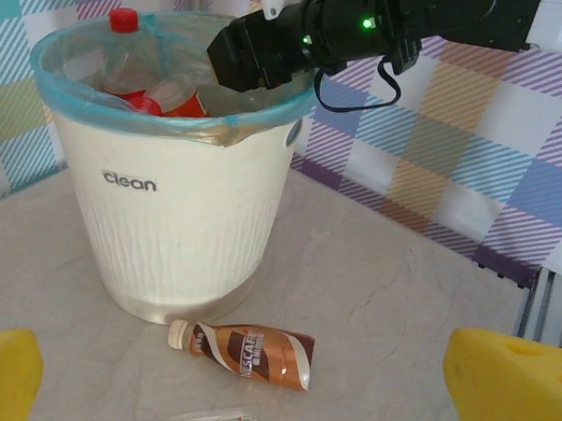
If the red cap at (124, 20) tows the brown-labelled bottle at (275, 356) behind it, which way is the pair heading in the image, right or left? left
Turn this picture upside down. Is the brown-labelled bottle at (275, 356) then on the right or left of the red cap at (124, 20)? left
